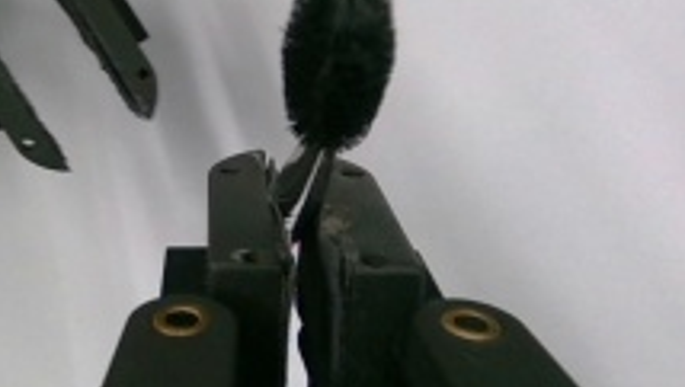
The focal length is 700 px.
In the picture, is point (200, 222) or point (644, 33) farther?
point (644, 33)

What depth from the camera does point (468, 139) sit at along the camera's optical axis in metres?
0.253

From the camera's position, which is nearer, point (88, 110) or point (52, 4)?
point (88, 110)

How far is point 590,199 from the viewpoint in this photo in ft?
0.781

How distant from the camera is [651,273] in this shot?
0.225 m

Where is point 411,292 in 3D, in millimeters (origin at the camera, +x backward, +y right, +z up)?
(-79, 7, -11)

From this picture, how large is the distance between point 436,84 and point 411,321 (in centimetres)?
19.7

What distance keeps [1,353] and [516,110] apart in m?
0.199

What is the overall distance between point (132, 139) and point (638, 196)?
6.99 inches

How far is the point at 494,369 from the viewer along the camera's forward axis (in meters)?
0.069

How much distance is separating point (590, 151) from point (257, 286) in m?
0.191

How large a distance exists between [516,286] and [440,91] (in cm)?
7.8

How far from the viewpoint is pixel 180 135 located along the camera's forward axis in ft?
0.869

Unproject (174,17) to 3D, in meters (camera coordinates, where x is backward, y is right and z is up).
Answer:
(-0.296, -0.074, 0.078)

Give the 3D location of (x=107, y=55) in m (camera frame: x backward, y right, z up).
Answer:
(-0.177, -0.063, 0.037)

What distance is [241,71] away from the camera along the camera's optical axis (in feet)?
0.910

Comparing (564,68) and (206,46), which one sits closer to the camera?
(564,68)

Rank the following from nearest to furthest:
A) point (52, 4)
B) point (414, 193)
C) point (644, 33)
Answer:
1. point (414, 193)
2. point (644, 33)
3. point (52, 4)

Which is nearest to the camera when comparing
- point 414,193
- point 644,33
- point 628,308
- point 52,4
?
point 628,308

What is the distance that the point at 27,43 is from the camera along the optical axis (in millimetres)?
299

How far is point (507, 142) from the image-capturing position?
0.251 meters

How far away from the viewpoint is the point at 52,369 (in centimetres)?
22.4

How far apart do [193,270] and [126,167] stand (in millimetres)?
182
